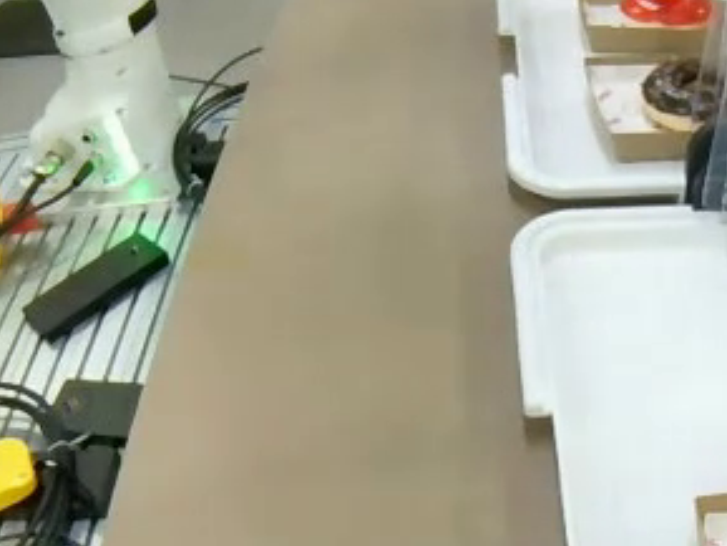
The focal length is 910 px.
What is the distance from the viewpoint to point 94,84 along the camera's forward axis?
97.6 cm

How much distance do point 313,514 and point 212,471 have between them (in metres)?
0.071

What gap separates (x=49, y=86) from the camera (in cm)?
310.2

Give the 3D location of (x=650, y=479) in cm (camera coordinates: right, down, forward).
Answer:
(15.0, 10.8, 45.2)

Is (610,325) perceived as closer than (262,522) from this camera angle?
No

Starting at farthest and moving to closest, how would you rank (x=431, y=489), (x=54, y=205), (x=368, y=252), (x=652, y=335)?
(x=54, y=205) > (x=368, y=252) > (x=652, y=335) > (x=431, y=489)

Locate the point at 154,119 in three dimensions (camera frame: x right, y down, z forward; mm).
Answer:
(-242, -177, 1025)

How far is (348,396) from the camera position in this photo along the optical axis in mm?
542

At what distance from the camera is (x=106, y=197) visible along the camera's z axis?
101.3 centimetres

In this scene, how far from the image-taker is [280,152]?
2.539 feet

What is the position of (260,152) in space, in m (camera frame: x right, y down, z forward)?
(-0.090, -0.104, 0.782)

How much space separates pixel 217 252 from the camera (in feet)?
2.221

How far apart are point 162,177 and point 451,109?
1.259ft

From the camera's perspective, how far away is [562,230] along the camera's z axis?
0.595 metres

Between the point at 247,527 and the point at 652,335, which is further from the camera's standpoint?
the point at 652,335

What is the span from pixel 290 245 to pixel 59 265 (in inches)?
15.78

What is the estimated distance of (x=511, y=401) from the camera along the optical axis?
20.41 inches

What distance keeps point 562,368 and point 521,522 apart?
0.105 m

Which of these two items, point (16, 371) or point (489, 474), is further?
point (16, 371)

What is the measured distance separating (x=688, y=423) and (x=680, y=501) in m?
0.054

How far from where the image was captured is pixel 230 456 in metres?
0.521

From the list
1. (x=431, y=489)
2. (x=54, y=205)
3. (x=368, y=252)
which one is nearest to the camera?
(x=431, y=489)

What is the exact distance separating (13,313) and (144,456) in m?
0.443
